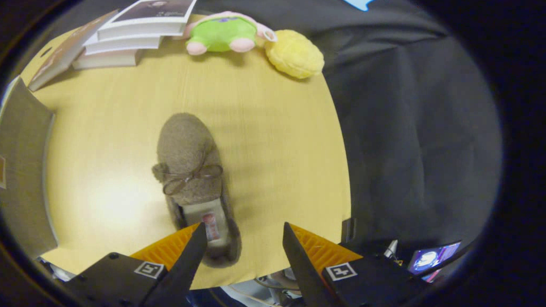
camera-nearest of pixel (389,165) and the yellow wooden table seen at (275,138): The yellow wooden table seen at (275,138)
